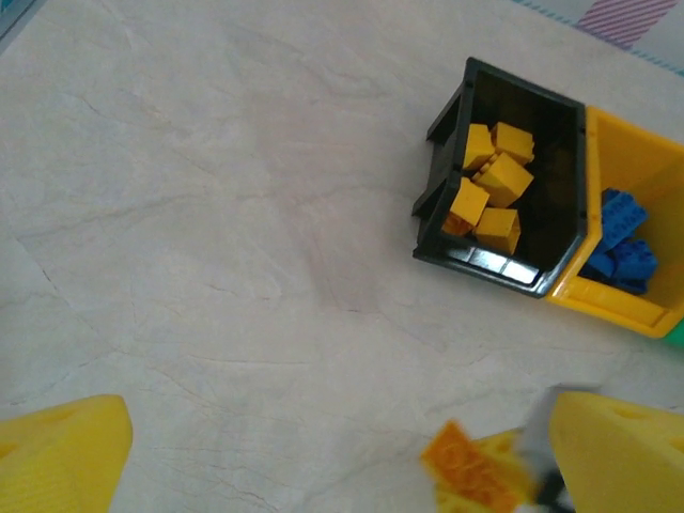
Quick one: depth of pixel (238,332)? Pixel (238,332) has a depth from the camera of 12.4 in.
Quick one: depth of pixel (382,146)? Pixel (382,146) has a depth from the camera of 16.1 in.
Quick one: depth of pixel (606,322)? Pixel (606,322) has a depth from the camera of 15.6 in.
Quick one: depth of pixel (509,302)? Pixel (509,302) has a depth from the camera of 14.9 in.
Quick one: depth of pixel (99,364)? Pixel (99,364) has a depth from the camera of 11.2 in.
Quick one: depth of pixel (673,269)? Pixel (673,269) has a depth from the camera of 14.5 in.
